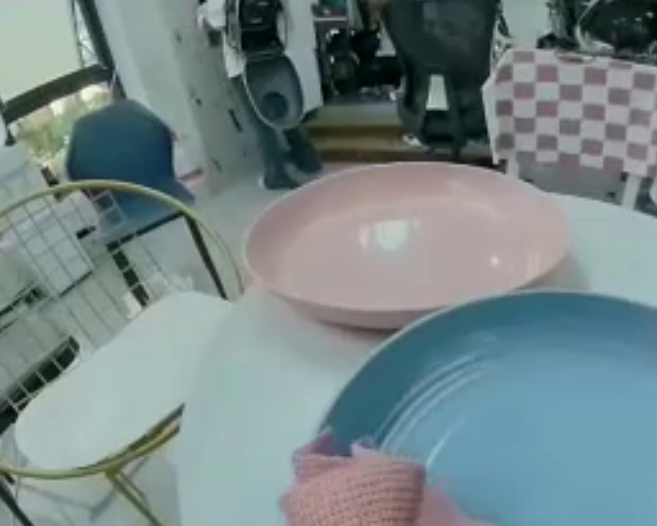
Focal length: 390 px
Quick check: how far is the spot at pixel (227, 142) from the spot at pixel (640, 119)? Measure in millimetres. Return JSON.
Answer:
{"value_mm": 2402}
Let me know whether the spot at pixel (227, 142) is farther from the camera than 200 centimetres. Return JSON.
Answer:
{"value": true}
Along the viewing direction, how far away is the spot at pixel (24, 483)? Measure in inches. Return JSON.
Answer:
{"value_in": 41}
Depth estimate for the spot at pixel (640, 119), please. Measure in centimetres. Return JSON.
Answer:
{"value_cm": 125}
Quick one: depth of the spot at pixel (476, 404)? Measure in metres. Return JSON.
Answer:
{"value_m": 0.18}
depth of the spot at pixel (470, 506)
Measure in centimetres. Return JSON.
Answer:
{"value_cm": 14}
